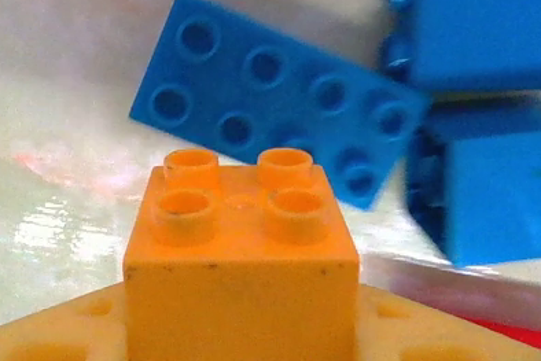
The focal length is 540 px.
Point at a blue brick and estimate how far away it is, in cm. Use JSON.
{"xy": [229, 84], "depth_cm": 12.3}
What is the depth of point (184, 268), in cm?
7.0
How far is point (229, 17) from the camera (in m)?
0.120
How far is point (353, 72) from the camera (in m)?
0.124
